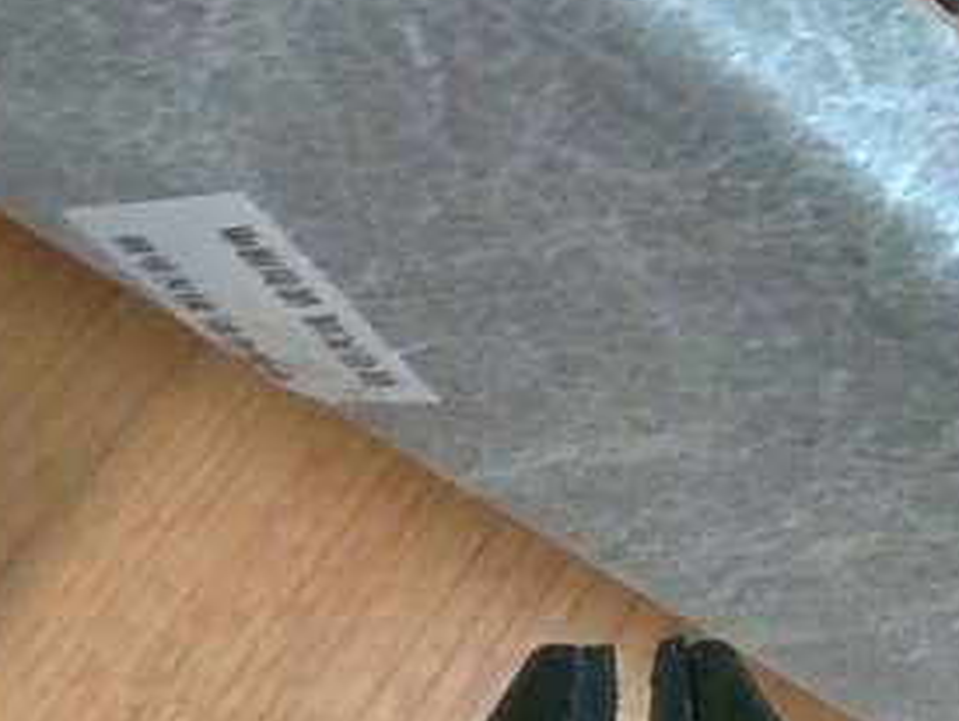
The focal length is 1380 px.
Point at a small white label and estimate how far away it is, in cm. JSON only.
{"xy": [250, 299], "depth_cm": 10.4}
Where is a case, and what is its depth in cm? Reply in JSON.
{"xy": [659, 190], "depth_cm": 7.8}
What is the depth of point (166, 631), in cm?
12.9
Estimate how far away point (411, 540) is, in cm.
14.3
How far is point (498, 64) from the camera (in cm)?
7.4
